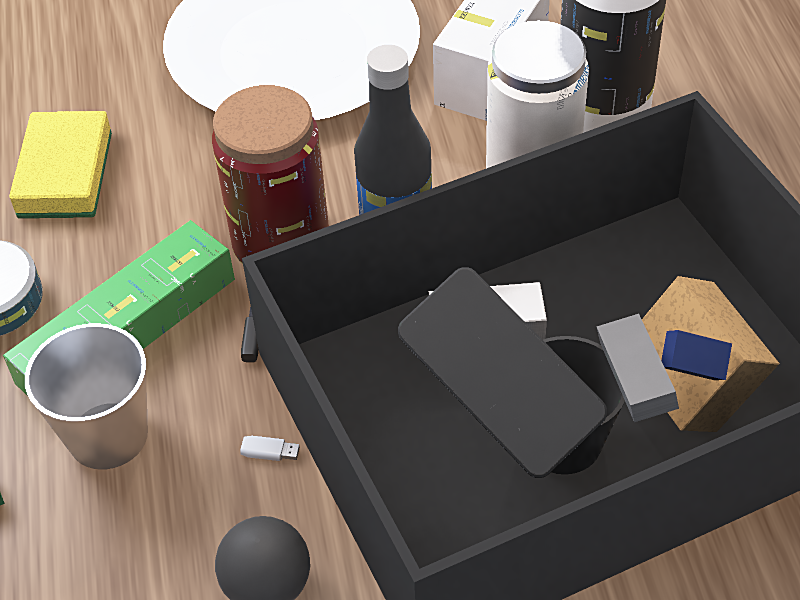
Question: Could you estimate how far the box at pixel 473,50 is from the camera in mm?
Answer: About 1267 mm.

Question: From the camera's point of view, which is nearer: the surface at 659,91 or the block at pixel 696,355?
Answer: The block at pixel 696,355.

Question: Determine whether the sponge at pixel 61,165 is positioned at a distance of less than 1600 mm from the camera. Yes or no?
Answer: Yes.

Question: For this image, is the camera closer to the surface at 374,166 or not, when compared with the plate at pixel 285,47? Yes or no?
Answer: Yes.

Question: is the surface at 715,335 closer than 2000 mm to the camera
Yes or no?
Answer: Yes.

